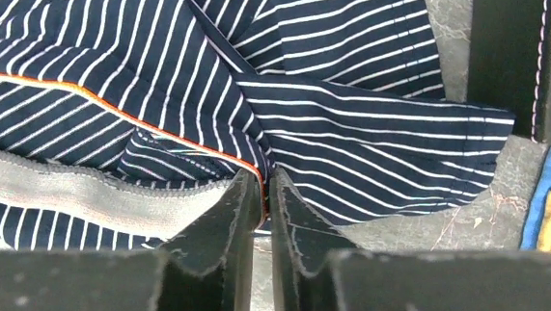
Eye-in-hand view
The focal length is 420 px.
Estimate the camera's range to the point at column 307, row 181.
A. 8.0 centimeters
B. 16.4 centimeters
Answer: B
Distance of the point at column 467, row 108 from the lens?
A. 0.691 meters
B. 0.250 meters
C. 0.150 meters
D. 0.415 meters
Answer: C
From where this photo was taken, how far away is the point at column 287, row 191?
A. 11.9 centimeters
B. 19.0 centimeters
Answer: A
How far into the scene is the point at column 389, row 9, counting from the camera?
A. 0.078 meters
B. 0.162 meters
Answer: B
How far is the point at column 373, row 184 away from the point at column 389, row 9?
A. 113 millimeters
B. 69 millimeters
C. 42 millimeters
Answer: B
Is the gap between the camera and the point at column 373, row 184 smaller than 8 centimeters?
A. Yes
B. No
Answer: B
